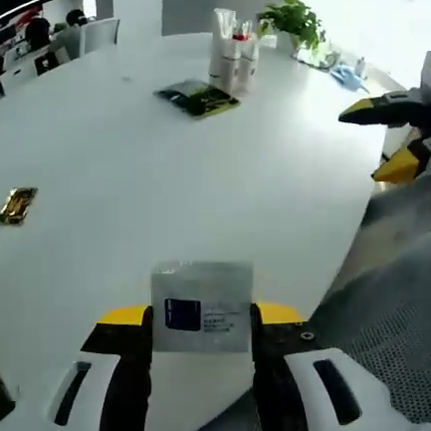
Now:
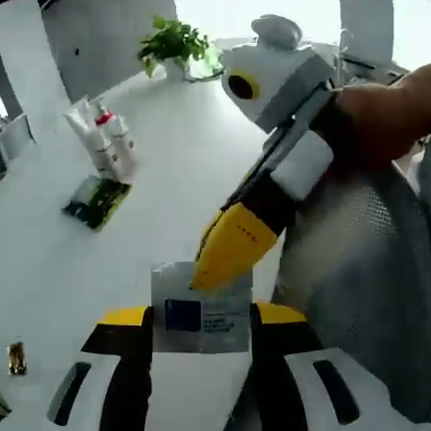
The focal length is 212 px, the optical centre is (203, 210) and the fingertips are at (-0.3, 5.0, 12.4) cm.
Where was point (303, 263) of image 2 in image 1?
[373, 241]
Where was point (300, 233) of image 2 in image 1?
[383, 212]
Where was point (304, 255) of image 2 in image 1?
[376, 234]
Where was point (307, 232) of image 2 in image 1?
[388, 213]
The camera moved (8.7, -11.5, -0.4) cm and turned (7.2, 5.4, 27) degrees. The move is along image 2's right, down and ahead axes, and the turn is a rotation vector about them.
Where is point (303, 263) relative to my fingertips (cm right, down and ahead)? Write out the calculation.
In image 1: (373, 241)
Lens distortion: too large to triangulate
Estimated depth ≈ 24.1 cm
Right of the camera ≈ 12.6 cm
Down from the camera ≈ 6.7 cm
Offset = (right, down, depth) - fingertips = (12.6, 6.7, 24.1) - (-0.3, 5.0, 12.4) = (12.9, 1.7, 11.7) cm
Between the fingers? no
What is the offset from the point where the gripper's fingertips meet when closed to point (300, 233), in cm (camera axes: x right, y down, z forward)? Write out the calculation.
In image 1: (383, 212)
Lens distortion: too large to triangulate
Estimated depth ≈ 26.9 cm
Right of the camera ≈ 13.2 cm
Down from the camera ≈ 3.2 cm
Offset = (right, down, depth) - fingertips = (13.2, 3.2, 26.9) - (-0.3, 5.0, 12.4) = (13.5, -1.8, 14.5) cm
Between the fingers? no
